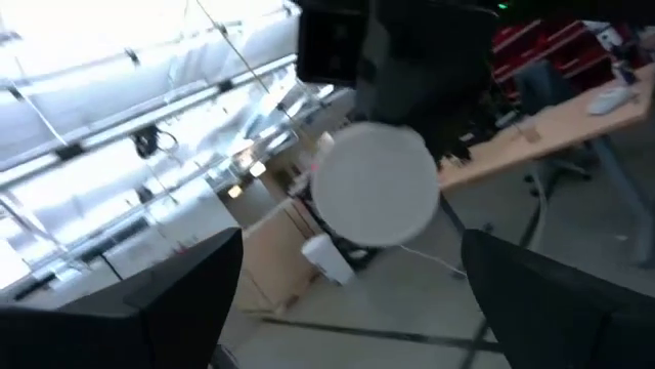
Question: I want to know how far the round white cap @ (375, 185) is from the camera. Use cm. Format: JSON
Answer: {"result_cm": 11.5}

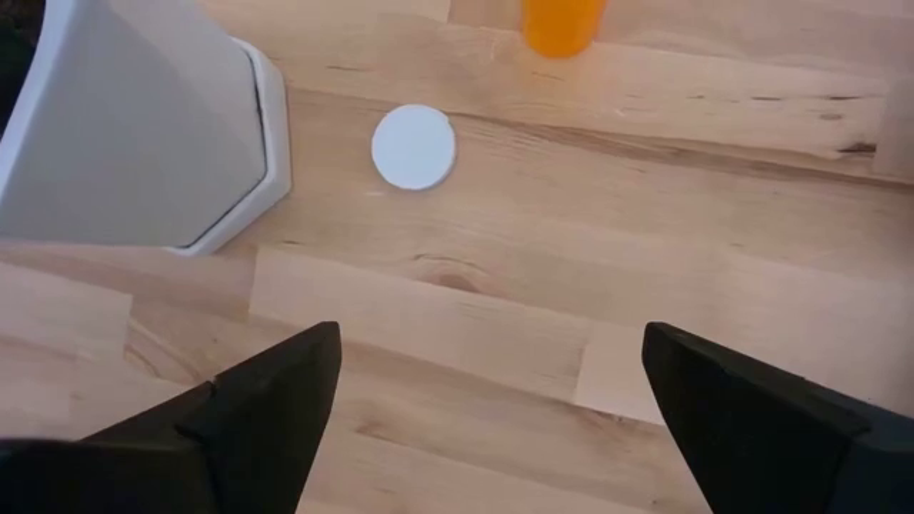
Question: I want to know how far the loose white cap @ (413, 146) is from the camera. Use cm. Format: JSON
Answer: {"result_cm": 24.9}

